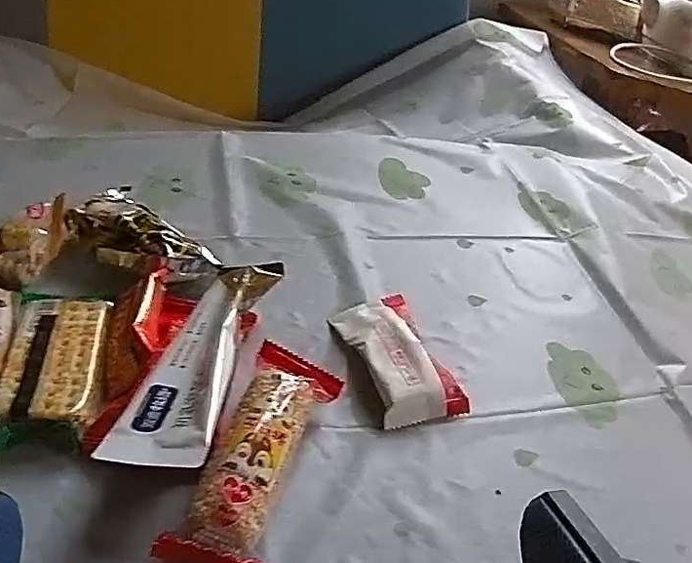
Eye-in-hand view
Along the viewing direction, how far away is the spot at pixel 668,254?
45.6cm
Please give distance of the spot at pixel 668,254 from the spot at pixel 411,225.
22.8cm
Could you estimate how far the spot at pixel 411,225 is from the camera?
43.3cm
In terms of distance from the camera, by what margin does the spot at pixel 288,220 exceed the spot at pixel 584,452?
13.8cm
